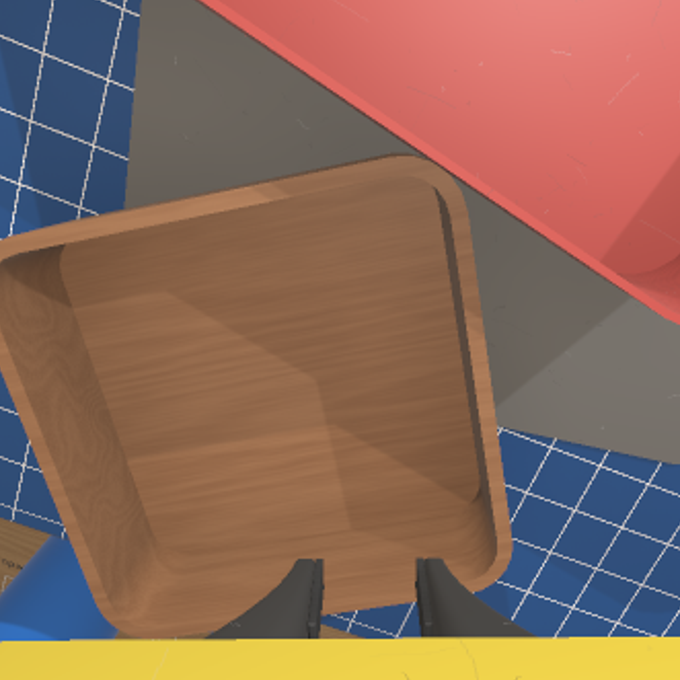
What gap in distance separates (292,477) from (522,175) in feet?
0.52

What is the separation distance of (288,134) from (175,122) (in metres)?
0.04

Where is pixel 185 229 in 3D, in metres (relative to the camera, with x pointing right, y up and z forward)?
(-0.060, 0.042, 0.284)

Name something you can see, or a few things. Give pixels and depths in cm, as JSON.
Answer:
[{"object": "bin", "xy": [257, 391], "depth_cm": 30.0}]

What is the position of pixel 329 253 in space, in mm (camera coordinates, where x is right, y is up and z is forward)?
(-4, 33, 283)

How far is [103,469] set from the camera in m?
0.29

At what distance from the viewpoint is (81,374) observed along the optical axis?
0.950 ft

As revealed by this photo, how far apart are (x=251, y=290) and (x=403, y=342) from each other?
0.214 feet

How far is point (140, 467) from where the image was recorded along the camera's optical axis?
31.3 centimetres

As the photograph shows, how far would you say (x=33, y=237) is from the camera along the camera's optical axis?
0.765 feet

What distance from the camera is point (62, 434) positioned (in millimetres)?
265

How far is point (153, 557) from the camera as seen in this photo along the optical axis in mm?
312

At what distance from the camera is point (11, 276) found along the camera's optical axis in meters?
0.25

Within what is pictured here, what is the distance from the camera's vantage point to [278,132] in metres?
0.28
